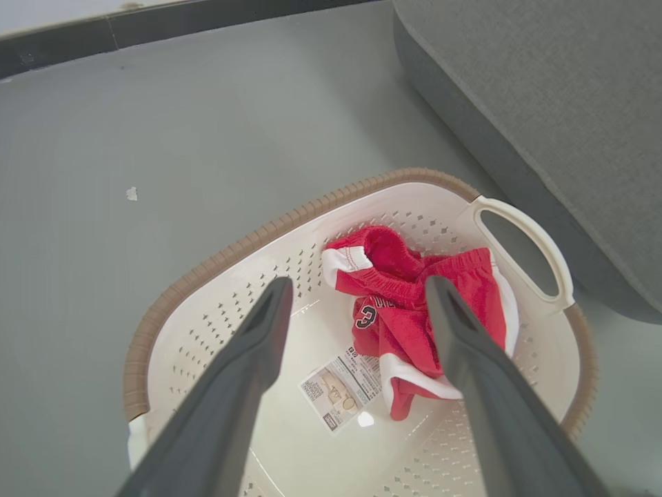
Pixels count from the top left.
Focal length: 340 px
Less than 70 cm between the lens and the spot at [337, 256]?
Yes.
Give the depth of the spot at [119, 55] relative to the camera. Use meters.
Looks like 0.472 m.
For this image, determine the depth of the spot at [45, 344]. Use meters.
Roughly 0.323 m from the viewpoint.
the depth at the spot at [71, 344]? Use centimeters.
Somewhere near 32.8 cm.
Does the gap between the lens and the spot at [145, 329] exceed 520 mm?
No.
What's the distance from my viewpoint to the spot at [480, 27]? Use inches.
Its depth is about 12.7 in.
